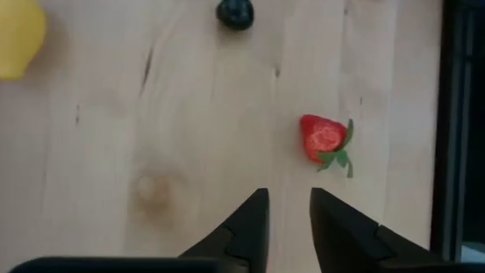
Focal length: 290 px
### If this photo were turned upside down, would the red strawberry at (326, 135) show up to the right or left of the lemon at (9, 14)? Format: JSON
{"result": "left"}

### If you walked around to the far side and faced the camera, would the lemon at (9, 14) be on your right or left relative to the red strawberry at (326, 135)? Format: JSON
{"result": "right"}

